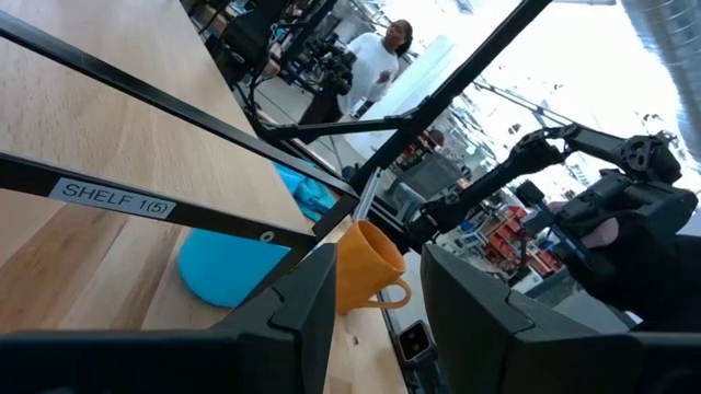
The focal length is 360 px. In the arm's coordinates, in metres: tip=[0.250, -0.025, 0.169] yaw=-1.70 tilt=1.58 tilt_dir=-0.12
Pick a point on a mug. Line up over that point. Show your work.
Mug: pixel (370, 267)
Where the gripper would land: (295, 347)
Error right in the picture ~ 0.115 m
Error up in the picture ~ 0.278 m
Picture right, in the arm's axes = (cos(yaw), sin(yaw)) = (cos(-1.70), sin(-1.70)) = (-0.129, -0.992)
Picture up, in the arm's axes = (-sin(yaw), cos(yaw)) = (0.992, -0.129)
Move = error right * picture right + error up * picture up = 0.115 * (-0.129, -0.992) + 0.278 * (0.992, -0.129) = (0.261, -0.150) m
New position = tip + move = (0.250, -0.025) + (0.261, -0.150) = (0.511, -0.175) m
Length of the move = sqrt(0.261**2 + (-0.150)**2) = 0.301 m
Lined up before moving (within 0.02 m)? 0.301 >= 0.02, so no
